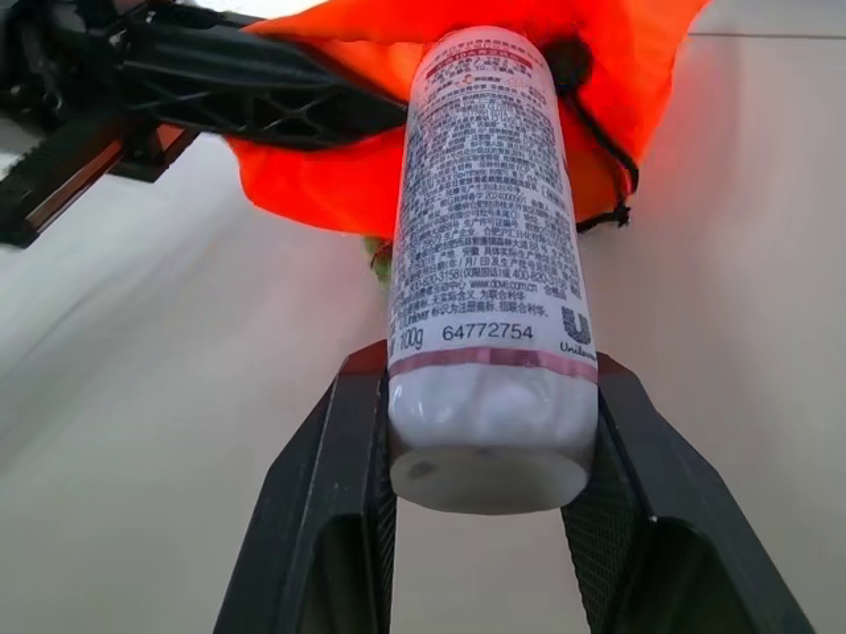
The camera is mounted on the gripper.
The white tube is roughly 29 millimetres across.
Measured from the camera, the white tube is 73 millimetres away.
